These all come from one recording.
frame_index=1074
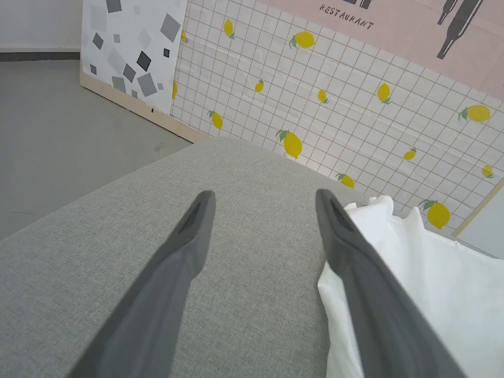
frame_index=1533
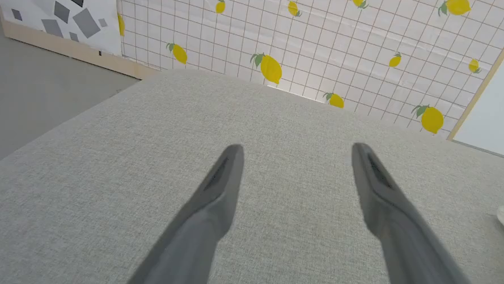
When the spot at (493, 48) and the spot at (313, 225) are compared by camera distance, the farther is the spot at (493, 48).
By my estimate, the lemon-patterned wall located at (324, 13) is 84 centimetres from the camera.
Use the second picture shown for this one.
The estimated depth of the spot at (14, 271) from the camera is 19 centimetres.
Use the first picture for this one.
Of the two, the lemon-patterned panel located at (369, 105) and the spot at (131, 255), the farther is the lemon-patterned panel located at (369, 105).
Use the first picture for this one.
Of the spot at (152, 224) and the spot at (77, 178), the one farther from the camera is the spot at (77, 178).
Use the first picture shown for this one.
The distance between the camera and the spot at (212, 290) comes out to 23 centimetres.
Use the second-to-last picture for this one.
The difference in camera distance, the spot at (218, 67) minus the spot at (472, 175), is 18 centimetres.
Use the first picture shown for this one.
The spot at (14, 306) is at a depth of 18 centimetres.
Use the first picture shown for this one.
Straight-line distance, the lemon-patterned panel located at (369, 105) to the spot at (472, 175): 42 centimetres.
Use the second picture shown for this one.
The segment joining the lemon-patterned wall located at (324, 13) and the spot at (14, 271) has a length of 90 centimetres.
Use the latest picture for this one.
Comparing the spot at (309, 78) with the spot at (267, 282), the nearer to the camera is the spot at (267, 282).
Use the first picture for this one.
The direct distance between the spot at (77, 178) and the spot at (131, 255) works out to 79 centimetres.
